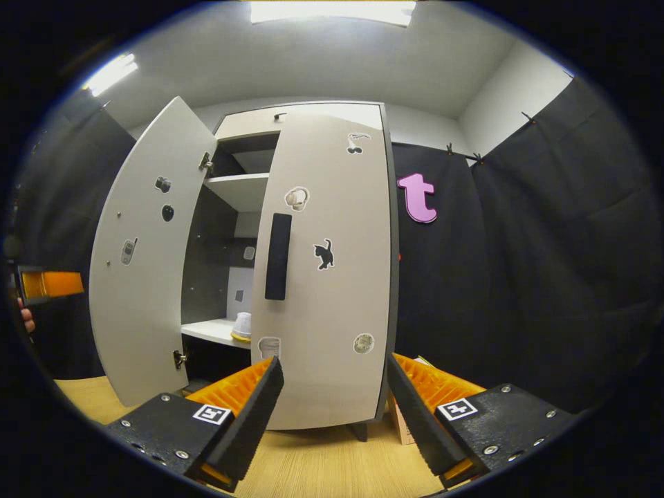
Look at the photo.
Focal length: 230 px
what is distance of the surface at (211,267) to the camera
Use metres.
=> Around 0.628 metres.
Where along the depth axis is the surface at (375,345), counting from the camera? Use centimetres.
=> Its depth is about 40.0 centimetres.
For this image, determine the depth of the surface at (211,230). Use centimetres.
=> 61.8 centimetres.
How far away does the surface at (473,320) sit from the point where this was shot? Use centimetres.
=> 81.0 centimetres.
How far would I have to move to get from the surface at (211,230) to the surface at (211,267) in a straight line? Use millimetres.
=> Around 132 millimetres, point to point.
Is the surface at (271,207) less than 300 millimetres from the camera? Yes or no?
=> no
